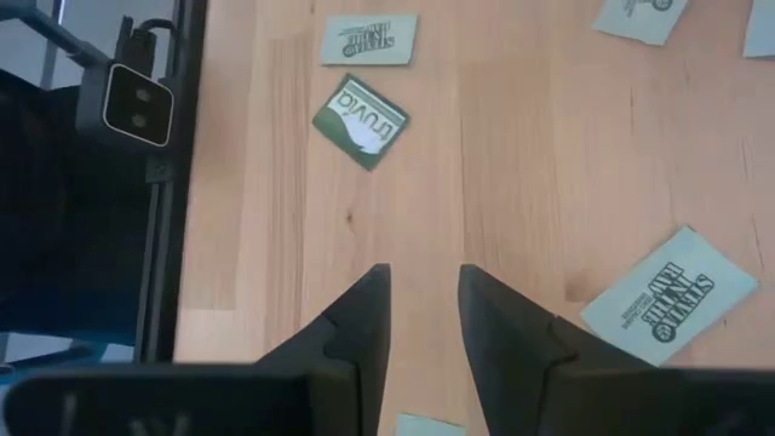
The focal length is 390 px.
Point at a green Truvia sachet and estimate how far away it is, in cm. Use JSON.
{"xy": [361, 119], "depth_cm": 23.3}
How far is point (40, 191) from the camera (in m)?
0.59
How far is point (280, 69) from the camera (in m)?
0.26
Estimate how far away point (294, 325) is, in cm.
22.9
